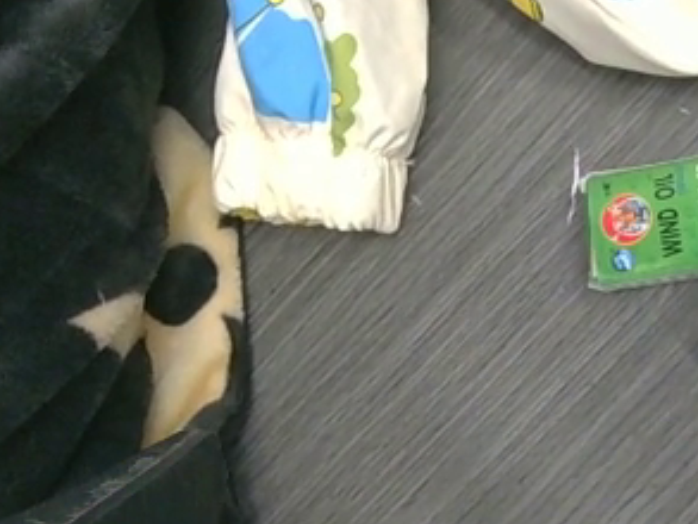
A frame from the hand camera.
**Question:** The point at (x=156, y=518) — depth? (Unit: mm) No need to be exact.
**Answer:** 124 mm

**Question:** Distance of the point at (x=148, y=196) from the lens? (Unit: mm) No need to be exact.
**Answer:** 324 mm

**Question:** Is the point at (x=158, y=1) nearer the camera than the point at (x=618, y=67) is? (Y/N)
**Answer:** N

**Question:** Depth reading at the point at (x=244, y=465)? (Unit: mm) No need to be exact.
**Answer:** 340 mm

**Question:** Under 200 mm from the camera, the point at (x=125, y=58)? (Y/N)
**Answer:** N

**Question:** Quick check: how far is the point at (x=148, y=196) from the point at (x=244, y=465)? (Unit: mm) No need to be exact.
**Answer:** 99 mm

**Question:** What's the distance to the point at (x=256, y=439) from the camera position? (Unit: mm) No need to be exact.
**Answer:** 339 mm

